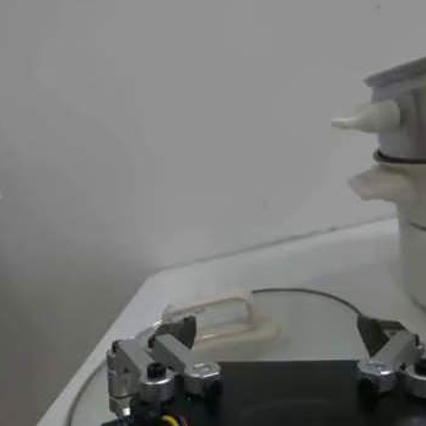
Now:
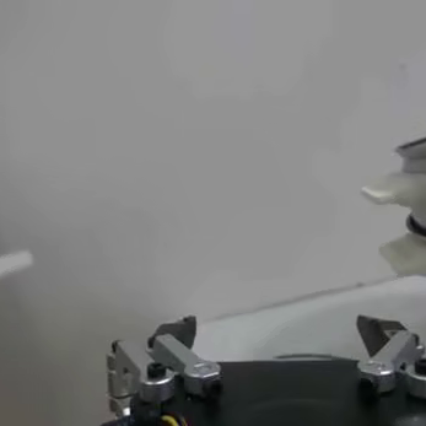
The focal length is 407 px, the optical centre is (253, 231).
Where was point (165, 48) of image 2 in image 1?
out of view
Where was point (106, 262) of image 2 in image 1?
[78, 204]
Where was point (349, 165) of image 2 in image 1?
[324, 108]
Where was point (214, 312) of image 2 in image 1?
[188, 255]
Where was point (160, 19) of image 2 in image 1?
out of view
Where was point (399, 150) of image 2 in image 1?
[368, 81]
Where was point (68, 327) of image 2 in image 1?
[40, 270]
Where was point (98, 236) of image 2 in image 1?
[69, 178]
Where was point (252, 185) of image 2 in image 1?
[226, 128]
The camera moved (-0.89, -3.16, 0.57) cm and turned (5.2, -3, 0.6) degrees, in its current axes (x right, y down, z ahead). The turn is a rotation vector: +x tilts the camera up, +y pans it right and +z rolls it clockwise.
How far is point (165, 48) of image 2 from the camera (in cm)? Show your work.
Same point in image 1: out of view, so can't triangulate
Depth by eye ≈ 62.9 cm
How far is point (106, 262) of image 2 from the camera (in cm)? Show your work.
Same point in image 1: (78, 204)
Lens distortion: small
Without the rotation = (78, 204) rotated by (-5.2, 3, -0.6) degrees = (103, 243)
Shift in y = 243 - 262 = -19 px
Pixels from centre = 243 - 231 = 12 px
Depth = (focal length × move down - pixels from centre × move ahead) / shift = (407 × (-3.16) - 12 × 0.57) / (-19) = (-1286.12 - 6.84) / (-19) = -1292.96 / (-19) = 68.1 cm
